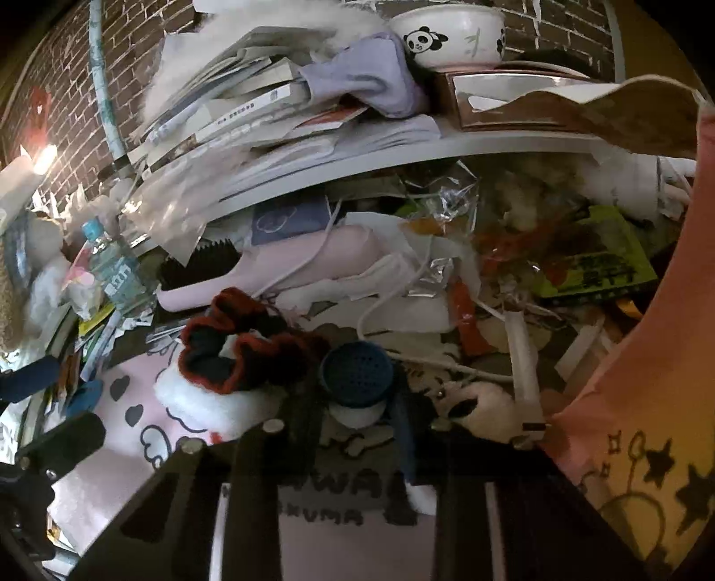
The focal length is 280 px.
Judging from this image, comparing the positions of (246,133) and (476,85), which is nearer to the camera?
(476,85)

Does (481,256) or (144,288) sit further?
(144,288)

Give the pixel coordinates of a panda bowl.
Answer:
(452, 35)

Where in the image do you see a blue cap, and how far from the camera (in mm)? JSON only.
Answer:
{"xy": [355, 380], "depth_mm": 106}

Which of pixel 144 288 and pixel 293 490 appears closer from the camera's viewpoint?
pixel 293 490

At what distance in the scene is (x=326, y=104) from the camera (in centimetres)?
20.9

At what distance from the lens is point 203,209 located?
0.663 ft

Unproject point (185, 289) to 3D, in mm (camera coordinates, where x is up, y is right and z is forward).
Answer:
(11, -138, 190)

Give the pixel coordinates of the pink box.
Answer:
(647, 402)

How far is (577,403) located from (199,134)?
0.353 meters

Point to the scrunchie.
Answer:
(236, 352)

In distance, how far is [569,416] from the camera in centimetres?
7.4

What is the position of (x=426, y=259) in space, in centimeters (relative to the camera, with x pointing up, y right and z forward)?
(3.0, 4.9, 18.7)

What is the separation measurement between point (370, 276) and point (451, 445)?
13.6cm

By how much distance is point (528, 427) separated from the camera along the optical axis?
94 millimetres

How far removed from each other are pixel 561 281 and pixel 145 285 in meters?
0.366

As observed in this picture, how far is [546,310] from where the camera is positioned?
15.2 centimetres

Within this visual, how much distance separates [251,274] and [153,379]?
0.116 m

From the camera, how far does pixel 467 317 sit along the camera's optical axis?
0.516ft

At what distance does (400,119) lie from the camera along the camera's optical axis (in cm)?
21.9

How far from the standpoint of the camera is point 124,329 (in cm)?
20.4
